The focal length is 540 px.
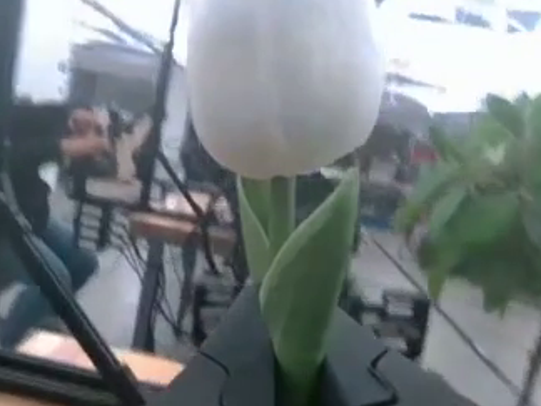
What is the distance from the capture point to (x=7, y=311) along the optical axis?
0.641 meters

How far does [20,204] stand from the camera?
611 millimetres

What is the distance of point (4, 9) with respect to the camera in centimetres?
55.6

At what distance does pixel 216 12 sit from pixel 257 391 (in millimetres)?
54

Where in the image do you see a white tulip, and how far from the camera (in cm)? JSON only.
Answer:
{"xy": [281, 49], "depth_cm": 8.0}

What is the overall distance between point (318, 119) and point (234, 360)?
0.123 ft

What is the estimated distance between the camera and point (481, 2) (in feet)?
10.044

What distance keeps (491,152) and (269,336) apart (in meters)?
0.322

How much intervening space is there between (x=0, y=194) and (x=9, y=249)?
2.68 inches

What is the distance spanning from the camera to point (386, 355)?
0.075 meters

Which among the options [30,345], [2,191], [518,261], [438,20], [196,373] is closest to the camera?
[196,373]

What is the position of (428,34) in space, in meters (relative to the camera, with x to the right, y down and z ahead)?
(0.851, -0.916, 3.069)

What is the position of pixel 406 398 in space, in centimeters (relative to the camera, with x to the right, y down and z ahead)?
(1.6, 2.3, 6.4)

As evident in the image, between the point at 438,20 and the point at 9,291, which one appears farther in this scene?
the point at 438,20

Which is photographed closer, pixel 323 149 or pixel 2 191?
pixel 323 149

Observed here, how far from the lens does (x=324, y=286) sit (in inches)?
3.04

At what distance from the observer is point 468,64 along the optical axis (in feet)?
10.080

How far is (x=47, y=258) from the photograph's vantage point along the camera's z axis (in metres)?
0.612
